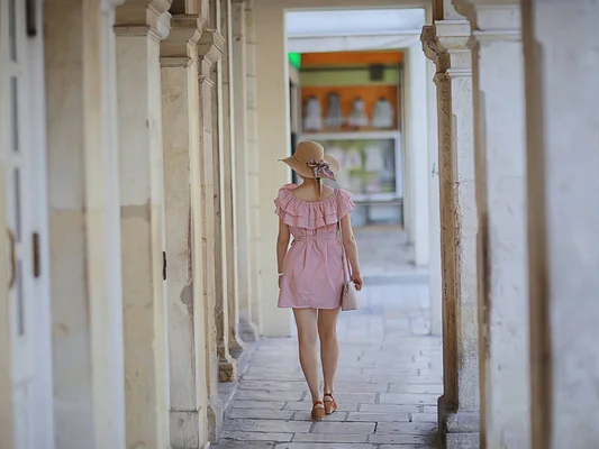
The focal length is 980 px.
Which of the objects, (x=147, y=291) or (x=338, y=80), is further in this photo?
(x=338, y=80)

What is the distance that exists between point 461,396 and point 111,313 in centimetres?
200

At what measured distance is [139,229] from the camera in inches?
148

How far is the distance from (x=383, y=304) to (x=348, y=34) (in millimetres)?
2708

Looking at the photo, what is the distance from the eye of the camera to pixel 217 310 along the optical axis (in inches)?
258

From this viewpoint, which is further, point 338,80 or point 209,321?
point 338,80

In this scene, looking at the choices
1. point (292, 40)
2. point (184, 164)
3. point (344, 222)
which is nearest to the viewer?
point (184, 164)

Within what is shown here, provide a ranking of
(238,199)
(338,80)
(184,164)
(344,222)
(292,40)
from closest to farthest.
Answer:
(184,164)
(344,222)
(238,199)
(292,40)
(338,80)

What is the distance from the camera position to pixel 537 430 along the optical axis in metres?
2.69

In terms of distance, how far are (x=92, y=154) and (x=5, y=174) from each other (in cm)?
44

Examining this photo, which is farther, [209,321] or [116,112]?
[209,321]

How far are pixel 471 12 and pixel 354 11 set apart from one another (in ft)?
17.1

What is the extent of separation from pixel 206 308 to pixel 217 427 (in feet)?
2.09

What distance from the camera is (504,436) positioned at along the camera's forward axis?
3249mm

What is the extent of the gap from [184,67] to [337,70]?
13324 millimetres

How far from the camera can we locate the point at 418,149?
1208cm

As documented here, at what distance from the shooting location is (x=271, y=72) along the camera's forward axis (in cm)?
808

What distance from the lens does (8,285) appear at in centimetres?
288

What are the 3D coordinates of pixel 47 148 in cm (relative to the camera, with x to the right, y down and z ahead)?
(-81, -24, 317)

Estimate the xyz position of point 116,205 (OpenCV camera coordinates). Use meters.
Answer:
(-0.68, -0.07, 3.63)

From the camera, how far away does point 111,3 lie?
3.47 meters

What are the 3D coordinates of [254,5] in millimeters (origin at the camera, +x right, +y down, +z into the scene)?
(-367, -1794, 8001)

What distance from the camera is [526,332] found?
323cm
